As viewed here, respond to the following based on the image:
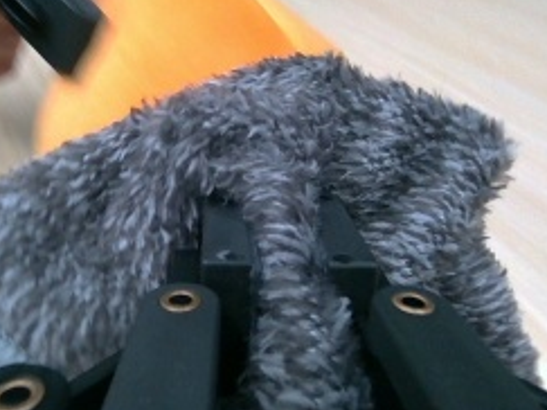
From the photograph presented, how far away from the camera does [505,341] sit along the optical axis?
0.325 feet

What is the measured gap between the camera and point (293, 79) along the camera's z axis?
0.10 metres

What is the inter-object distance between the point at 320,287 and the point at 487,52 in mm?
343

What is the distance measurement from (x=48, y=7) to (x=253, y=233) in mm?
101

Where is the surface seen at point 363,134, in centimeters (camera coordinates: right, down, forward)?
(1.8, -1.4, 10.1)

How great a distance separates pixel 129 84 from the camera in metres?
0.14

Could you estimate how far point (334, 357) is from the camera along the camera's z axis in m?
0.07

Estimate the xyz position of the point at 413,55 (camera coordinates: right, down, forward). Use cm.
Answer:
(9.9, -10.8, 36.0)

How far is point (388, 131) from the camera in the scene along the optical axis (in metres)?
0.10

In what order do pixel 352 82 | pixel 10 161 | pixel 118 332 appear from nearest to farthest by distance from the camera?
1. pixel 118 332
2. pixel 352 82
3. pixel 10 161

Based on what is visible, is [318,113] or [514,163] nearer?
[318,113]

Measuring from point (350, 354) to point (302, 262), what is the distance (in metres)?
0.01

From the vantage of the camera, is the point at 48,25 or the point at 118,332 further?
the point at 48,25

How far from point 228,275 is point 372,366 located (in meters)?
0.02

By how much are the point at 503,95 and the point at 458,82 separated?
2.8 centimetres

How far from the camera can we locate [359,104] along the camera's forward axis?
103mm

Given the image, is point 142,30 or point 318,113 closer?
point 318,113

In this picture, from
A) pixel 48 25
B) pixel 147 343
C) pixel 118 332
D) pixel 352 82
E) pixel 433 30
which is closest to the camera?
pixel 147 343

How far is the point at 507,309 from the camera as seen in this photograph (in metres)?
0.10

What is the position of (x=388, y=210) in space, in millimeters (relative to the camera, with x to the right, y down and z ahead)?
(22, 1, 100)

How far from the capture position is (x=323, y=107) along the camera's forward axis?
3.91 inches

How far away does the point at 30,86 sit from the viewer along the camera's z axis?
0.33m
